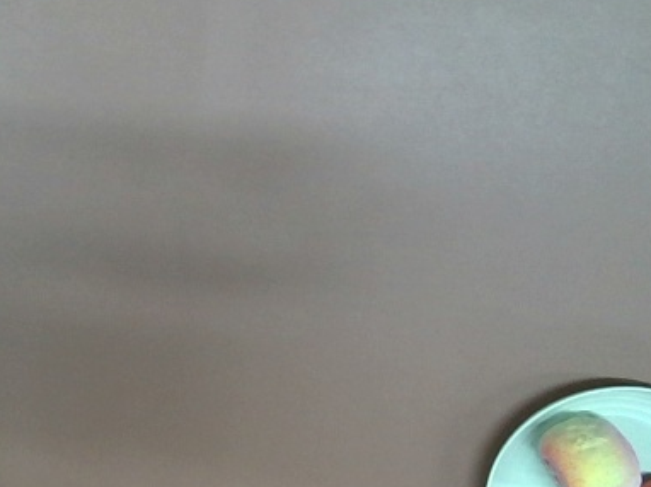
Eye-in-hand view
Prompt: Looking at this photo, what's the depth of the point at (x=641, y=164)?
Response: 567 millimeters

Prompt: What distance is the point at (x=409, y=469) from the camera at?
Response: 633 millimeters

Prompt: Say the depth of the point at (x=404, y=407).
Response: 620 millimeters

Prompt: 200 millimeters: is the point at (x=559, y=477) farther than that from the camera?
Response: yep

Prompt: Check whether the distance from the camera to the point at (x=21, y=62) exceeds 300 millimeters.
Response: yep

